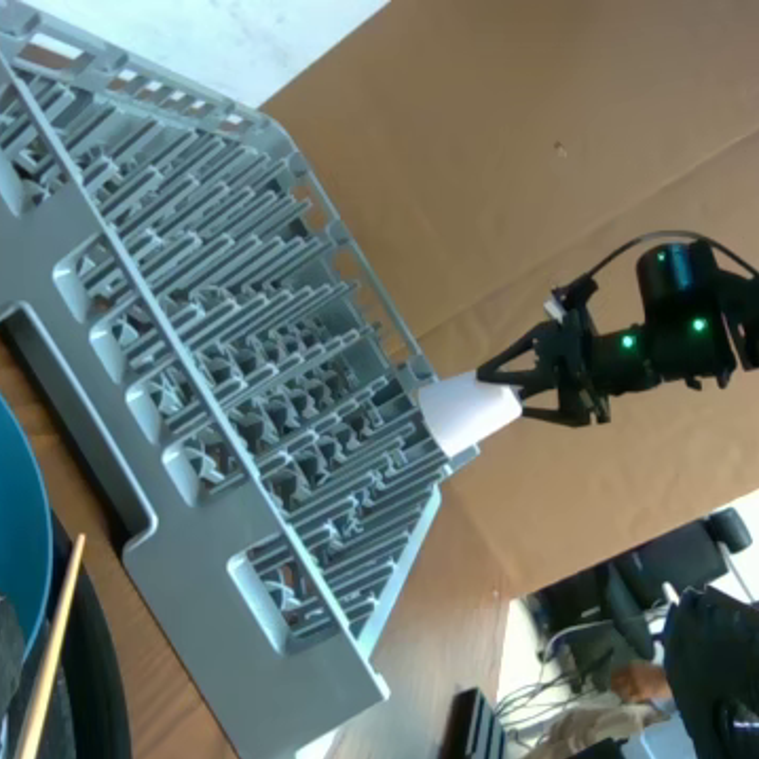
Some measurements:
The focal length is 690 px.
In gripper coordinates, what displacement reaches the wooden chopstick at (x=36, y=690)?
You'd move 13.1 cm left, 17.5 cm down and 13.2 cm forward.
